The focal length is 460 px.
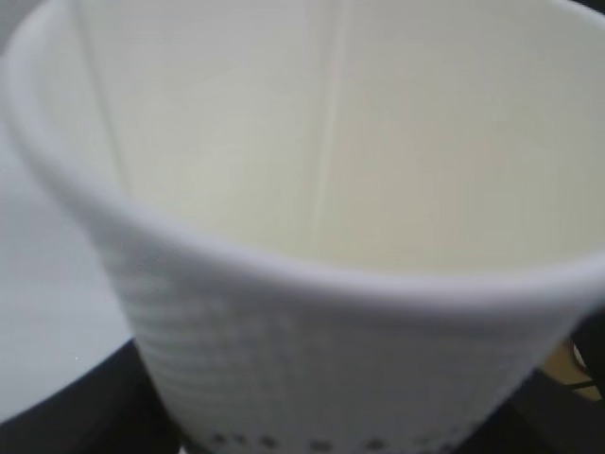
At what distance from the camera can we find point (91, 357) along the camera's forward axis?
0.725 ft

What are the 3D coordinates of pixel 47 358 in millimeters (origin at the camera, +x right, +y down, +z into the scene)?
(-119, 69, 218)

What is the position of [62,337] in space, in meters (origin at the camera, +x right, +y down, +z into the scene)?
(-0.117, 0.061, 0.229)

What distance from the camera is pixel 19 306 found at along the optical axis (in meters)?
0.24

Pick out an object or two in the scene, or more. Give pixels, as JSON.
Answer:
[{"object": "paper cup", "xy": [312, 236]}]

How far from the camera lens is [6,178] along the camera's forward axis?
32.5 cm

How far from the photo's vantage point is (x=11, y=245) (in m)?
0.27

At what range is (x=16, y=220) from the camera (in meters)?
0.29

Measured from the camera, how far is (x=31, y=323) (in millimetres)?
232

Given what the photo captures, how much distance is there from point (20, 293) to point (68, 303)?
2.6 cm

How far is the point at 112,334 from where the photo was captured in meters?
0.23

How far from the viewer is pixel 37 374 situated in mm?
211
